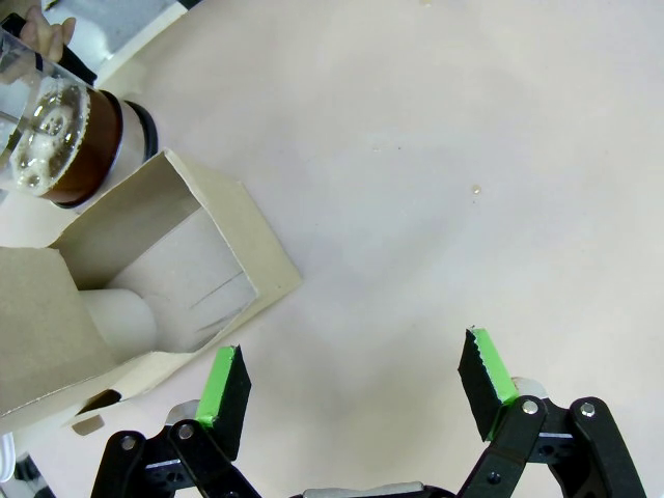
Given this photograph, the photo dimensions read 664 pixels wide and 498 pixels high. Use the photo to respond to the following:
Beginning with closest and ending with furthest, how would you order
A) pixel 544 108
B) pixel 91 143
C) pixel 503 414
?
1. pixel 503 414
2. pixel 91 143
3. pixel 544 108

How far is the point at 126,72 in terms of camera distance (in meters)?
0.28

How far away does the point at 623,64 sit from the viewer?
216mm

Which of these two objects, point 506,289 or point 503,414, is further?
point 506,289

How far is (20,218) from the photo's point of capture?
290 millimetres

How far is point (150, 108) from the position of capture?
270 mm

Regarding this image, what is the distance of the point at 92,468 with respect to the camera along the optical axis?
0.861 ft

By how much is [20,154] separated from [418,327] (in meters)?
0.27

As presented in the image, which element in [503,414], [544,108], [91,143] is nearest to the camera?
[503,414]

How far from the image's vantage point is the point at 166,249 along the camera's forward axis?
0.852 feet

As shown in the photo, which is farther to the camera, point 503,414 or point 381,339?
point 381,339

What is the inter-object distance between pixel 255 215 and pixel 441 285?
0.410 ft

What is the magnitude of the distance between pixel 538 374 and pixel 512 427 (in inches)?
6.71

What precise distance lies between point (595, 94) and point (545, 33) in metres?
0.06

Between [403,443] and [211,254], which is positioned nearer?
[403,443]

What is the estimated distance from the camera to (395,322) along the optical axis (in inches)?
9.21

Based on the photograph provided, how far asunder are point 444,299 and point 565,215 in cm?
10.4

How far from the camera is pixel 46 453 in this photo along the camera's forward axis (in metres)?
0.27

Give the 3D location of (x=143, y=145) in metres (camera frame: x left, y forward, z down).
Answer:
(0.146, 0.259, -0.084)

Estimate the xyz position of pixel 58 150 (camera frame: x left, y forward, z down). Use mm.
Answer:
(170, 184, -64)

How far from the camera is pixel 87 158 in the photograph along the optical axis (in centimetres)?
20.6

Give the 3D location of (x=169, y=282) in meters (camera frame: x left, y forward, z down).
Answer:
(0.119, 0.258, 0.021)

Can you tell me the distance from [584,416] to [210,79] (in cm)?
30.7
